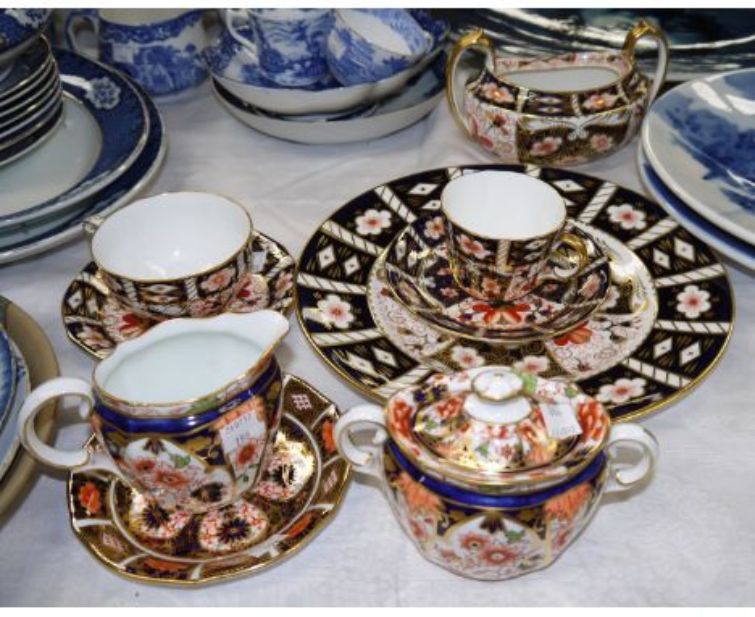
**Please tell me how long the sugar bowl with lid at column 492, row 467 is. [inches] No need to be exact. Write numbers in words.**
six inches

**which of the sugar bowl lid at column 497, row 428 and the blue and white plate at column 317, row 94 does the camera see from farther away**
the blue and white plate

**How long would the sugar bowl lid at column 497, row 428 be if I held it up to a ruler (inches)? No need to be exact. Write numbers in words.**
four inches

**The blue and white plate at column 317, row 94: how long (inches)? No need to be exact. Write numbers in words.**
six inches

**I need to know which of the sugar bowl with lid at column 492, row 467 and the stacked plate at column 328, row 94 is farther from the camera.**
the stacked plate

